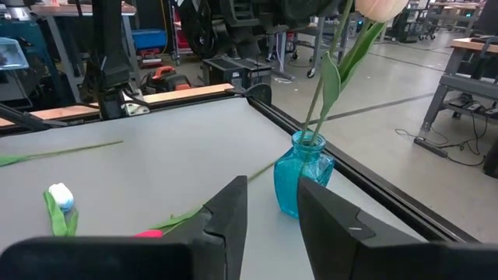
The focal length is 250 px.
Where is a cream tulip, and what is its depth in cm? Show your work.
Position in the image: (376, 11)
Edges: (359, 11), (401, 11)
Span in pixels = 401 - 359 = 42 px
Physical span ~ 2.7 cm
Depth = focal length * physical span / span in pixels = 250 * 2.7 / 42 = 16.1 cm
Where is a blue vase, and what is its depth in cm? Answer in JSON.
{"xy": [303, 152], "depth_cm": 33.0}
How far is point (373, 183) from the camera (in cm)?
42.8
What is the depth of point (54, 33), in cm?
204.0
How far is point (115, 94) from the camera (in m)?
0.598
